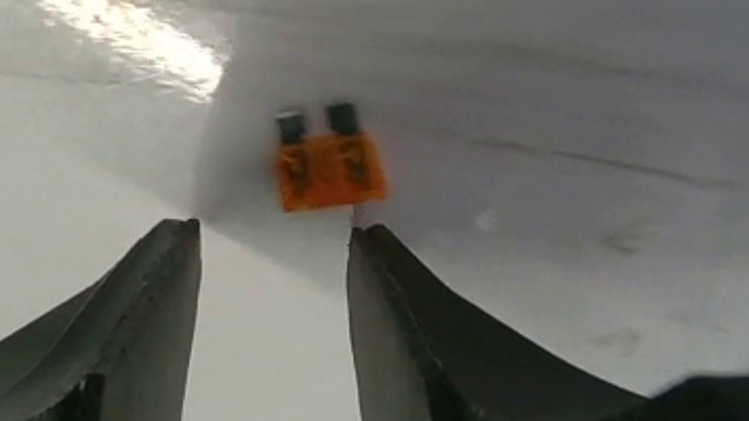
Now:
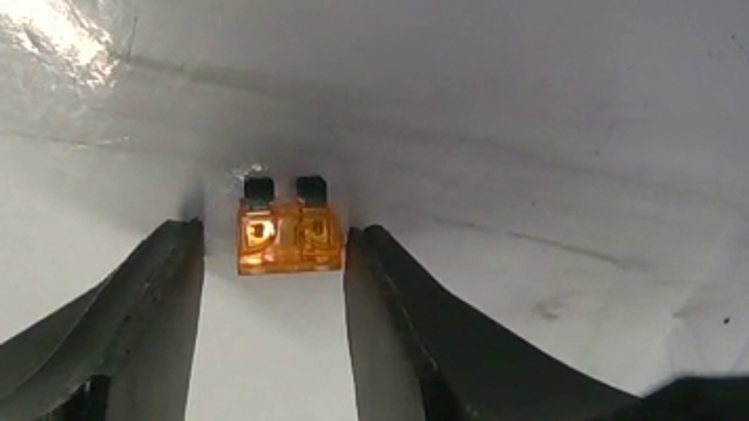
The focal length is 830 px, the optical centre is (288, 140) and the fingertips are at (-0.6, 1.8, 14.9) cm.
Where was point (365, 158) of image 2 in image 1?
[397, 80]
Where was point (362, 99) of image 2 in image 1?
[383, 16]
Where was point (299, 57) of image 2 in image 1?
out of view
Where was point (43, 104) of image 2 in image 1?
[75, 46]
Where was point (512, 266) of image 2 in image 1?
[573, 192]
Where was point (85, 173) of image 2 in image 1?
[122, 113]
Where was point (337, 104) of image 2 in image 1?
[358, 22]
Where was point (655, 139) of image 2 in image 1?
[706, 33]
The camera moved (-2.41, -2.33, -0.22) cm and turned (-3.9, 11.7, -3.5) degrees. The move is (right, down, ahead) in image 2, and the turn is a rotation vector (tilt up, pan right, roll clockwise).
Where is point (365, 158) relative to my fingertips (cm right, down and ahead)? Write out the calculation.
Match in image 1: (397, 80)
Lens distortion: small
With the camera's turn undone = (397, 80) rotated by (3.9, -11.7, 3.5) degrees = (232, 25)
Parallax in x = 232 - 365 = -133 px
Pixels from centre = 232 - 288 = -56 px
Depth = (focal length · move right - pixels from centre · move ahead) / parallax = (830 · (-2.41) - (-56) · (-0.22)) / (-133) = (-2000.3 - 12.32) / (-133) = -2012.62 / (-133) = 15.1 cm
Right of the camera = (x - centre x) · depth / focal length = (365 - 288) · 15.1 / 830 = 1.4 cm
Down from the camera = (y - centre y) · depth / focal length = (158 - 140) · 15.1 / 830 = 0.3 cm
From the fingertips = (right, down, depth) - fingertips = (1.4, 0.3, 15.1) - (-0.6, 1.8, 14.9) = (2.0, -1.5, 0.2) cm
Would closing now pinch that exact spot? maybe
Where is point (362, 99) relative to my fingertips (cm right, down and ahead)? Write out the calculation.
Match in image 1: (383, 16)
Lens distortion: small
With the camera's turn undone = (383, 16) rotated by (3.9, -11.7, 3.5) degrees = (222, -41)
Parallax in x = 222 - 362 = -140 px
Pixels from centre = 222 - 288 = -66 px
Depth = (focal length · move right - pixels from centre · move ahead) / parallax = (830 · (-2.41) - (-66) · (-0.22)) / (-140) = (-2000.3 - 14.52) / (-140) = -2014.82 / (-140) = 14.4 cm
Right of the camera = (x - centre x) · depth / focal length = (362 - 288) · 14.4 / 830 = 1.3 cm
Down from the camera = (y - centre y) · depth / focal length = (99 - 140) · 14.4 / 830 = -0.7 cm
From the fingertips = (right, down, depth) - fingertips = (1.3, -0.7, 14.4) - (-0.6, 1.8, 14.9) = (1.9, -2.5, -0.5) cm
Would closing now pinch that exact spot? no
